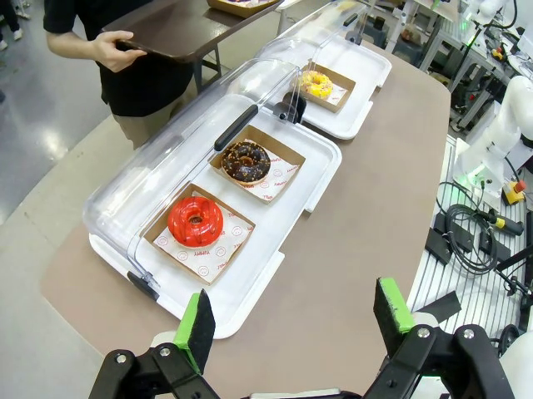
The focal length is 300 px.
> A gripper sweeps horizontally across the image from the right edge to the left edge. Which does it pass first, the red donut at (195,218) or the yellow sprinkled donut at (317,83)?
The yellow sprinkled donut
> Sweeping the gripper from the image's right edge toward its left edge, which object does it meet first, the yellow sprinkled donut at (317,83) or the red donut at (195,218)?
The yellow sprinkled donut
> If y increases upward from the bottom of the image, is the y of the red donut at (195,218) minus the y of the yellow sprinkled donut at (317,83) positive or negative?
Negative
